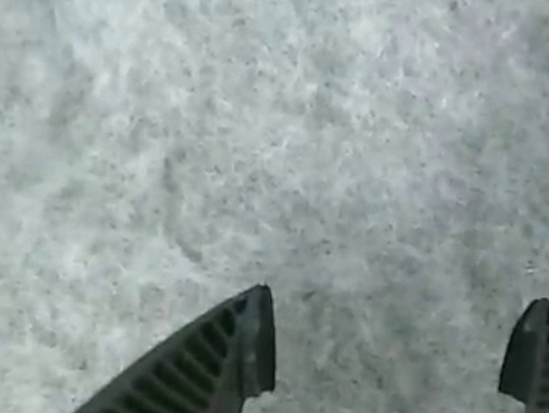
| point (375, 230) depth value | 133 millimeters |
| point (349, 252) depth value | 133 millimeters |
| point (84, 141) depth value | 129 millimeters |
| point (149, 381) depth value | 100 millimeters |
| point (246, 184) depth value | 131 millimeters |
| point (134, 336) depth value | 130 millimeters |
